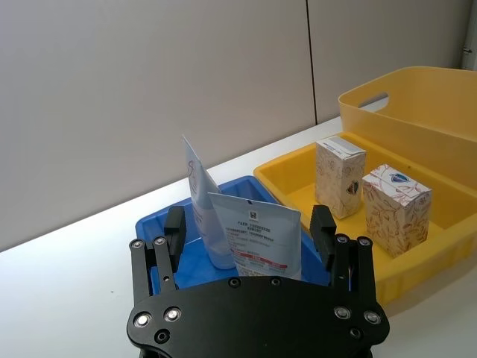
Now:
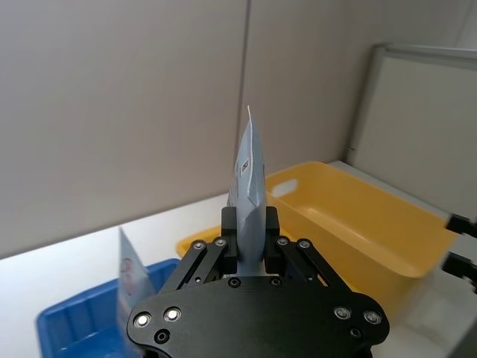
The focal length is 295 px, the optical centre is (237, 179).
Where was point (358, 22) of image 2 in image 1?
out of view
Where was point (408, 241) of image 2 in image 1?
out of view
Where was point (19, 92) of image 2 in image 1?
[93, 46]
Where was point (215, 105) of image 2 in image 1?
[278, 25]
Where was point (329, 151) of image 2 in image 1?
[433, 61]
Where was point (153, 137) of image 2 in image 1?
[219, 72]
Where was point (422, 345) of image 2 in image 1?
out of view
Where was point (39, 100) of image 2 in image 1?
[110, 50]
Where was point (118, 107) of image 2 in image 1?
[180, 45]
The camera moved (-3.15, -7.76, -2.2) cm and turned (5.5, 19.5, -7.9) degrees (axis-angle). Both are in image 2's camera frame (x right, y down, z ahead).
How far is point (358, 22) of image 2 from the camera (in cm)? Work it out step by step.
Same point in image 1: out of view, so can't triangulate
Depth by eye ≈ 68.4 cm
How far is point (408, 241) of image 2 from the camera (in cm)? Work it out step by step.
Same point in image 1: out of view, so can't triangulate
Depth by eye ≈ 51.1 cm
